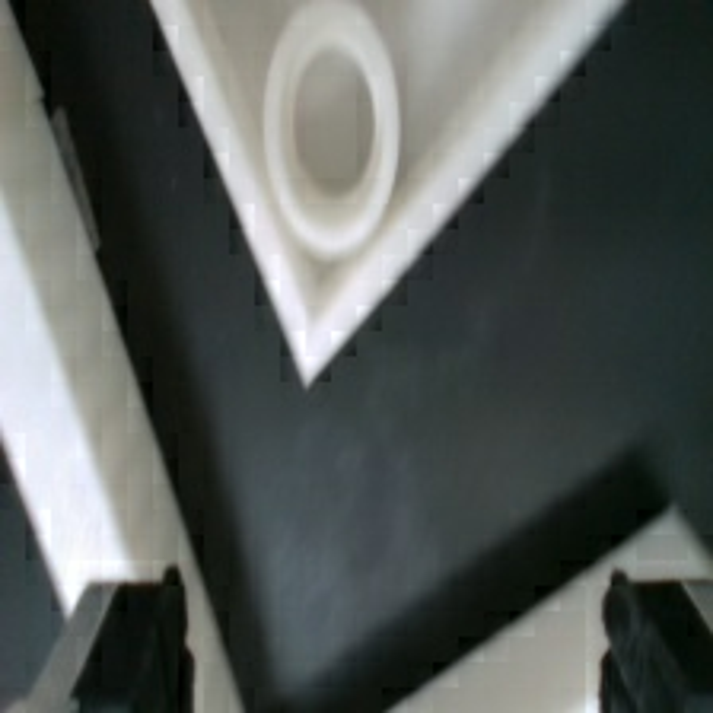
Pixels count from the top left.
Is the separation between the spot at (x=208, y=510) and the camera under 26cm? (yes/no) Yes
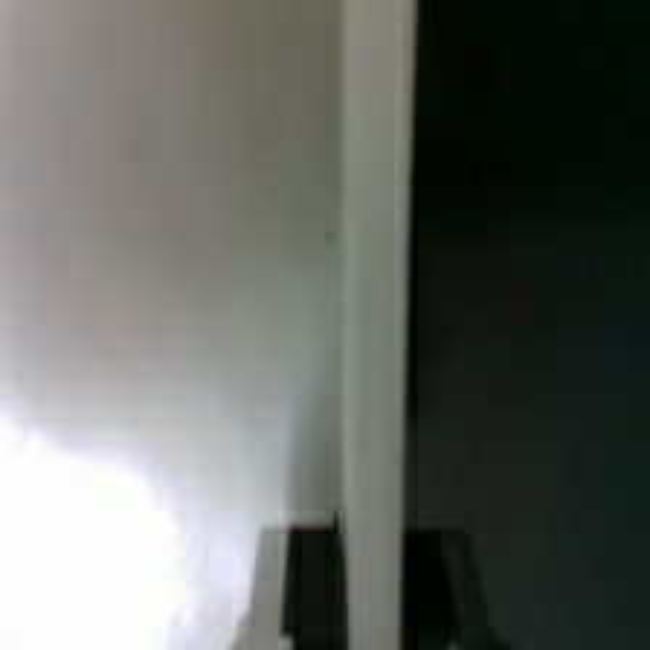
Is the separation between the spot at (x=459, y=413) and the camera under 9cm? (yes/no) No
